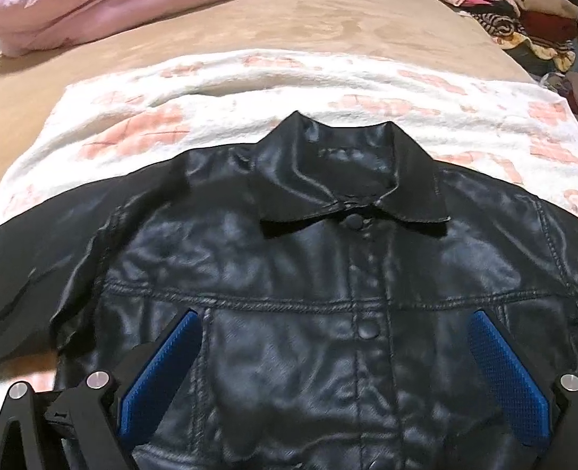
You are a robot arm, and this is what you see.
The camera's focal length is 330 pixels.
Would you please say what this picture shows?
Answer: The picture shows a black, leather-look jacket with a collar and snap buttons, laid flat on a white and peach patterned cloth.
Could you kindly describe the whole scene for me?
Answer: A shiny black jacket is spread out on a white cloth with a peach pattern, which lies on a tan surface. A pink item is partly visible at the top left, and a pile of patterned fabric sits at the top right. Two gripper fingers with blue pads reach in from the lower left and lower right.
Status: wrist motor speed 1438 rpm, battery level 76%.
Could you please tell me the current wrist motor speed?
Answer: The wrist motor speed is 1438 rpm.
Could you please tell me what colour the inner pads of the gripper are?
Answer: The inner pads of the gripper are blue.
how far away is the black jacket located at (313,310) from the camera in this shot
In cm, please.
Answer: I'd say 23.8 centimeters.
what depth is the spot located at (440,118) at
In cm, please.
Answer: Estimated at 41.2 centimeters.
